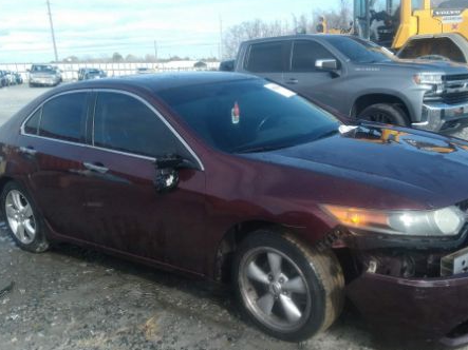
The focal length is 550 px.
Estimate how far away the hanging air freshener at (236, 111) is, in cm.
388.6
